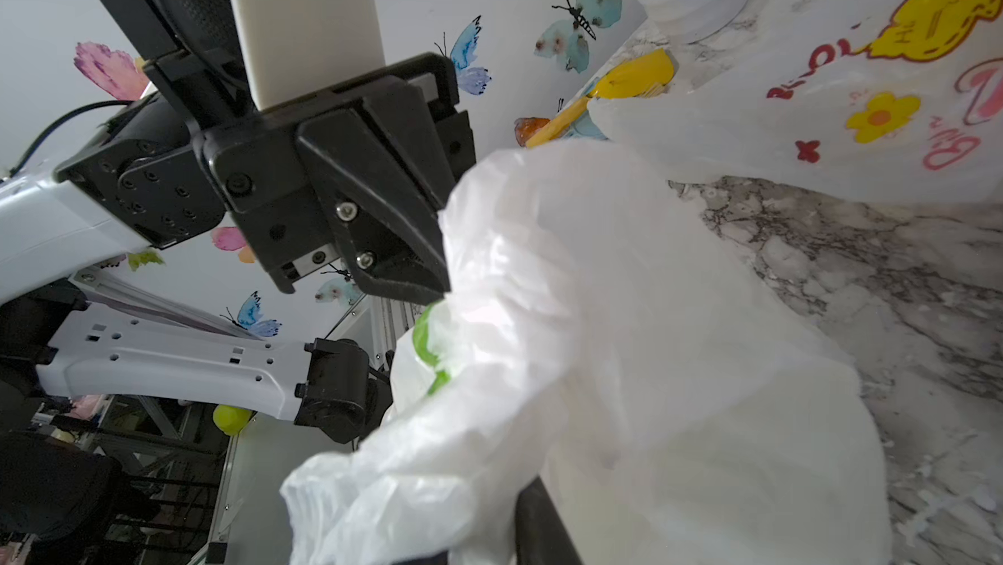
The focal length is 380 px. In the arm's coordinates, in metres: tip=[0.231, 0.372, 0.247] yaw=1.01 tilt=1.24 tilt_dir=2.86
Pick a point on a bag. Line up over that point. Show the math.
Bag: pixel (864, 112)
Going straight down, the gripper lands at: (709, 564)
Offset right in the image ≈ 0.185 m
Offset up in the image ≈ 0.215 m
Image right, in the arm's axes = (cos(yaw), sin(yaw)) = (cos(1.01), sin(1.01)) = (0.532, 0.847)
Image up, in the arm's axes = (-sin(yaw), cos(yaw)) = (-0.847, 0.532)
Move = offset right * image right + offset up * image up = 0.185 * (0.532, 0.847) + 0.215 * (-0.847, 0.532) = (-0.084, 0.271) m
Target = tip + move = (0.231, 0.372) + (-0.084, 0.271) = (0.147, 0.643) m
Distance to move = sqrt((-0.084)^2 + 0.271^2) = 0.284 m
Lined up already (within 0.02 m)? 0.284 >= 0.02, so no
